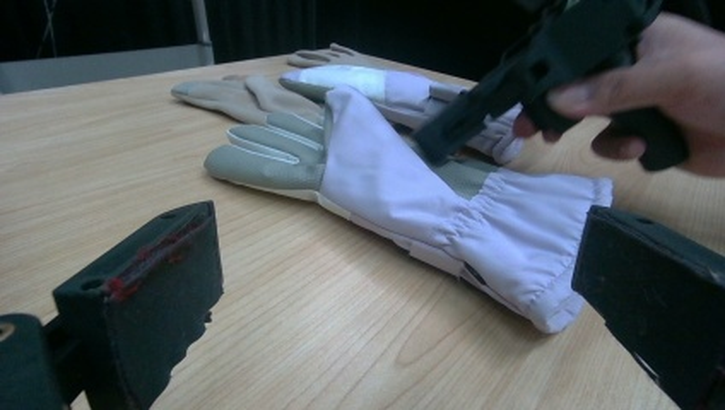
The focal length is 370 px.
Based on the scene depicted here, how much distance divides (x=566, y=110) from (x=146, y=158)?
0.283m

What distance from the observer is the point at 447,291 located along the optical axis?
18.1cm

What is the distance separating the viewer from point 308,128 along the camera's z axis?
278 millimetres

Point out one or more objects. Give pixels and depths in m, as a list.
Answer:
- cuff (522, 248): 0.171 m

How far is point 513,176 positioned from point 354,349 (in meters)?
0.136

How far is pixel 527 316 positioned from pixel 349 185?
0.109m

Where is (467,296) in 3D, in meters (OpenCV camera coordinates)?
(0.051, 0.044, 0.179)

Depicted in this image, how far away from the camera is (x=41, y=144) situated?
28.7 centimetres

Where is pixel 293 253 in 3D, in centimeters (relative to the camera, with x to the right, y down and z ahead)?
(-3.7, 2.6, 19.7)

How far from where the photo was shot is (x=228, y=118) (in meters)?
0.353

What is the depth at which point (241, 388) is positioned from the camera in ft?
0.440

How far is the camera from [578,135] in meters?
0.366

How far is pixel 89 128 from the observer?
1.037 ft

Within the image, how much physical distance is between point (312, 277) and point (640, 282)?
13.8cm

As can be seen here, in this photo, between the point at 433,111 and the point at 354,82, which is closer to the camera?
the point at 433,111

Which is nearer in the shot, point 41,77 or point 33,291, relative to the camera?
point 33,291

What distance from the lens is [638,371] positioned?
0.150 metres

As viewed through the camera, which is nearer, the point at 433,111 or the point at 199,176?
the point at 199,176
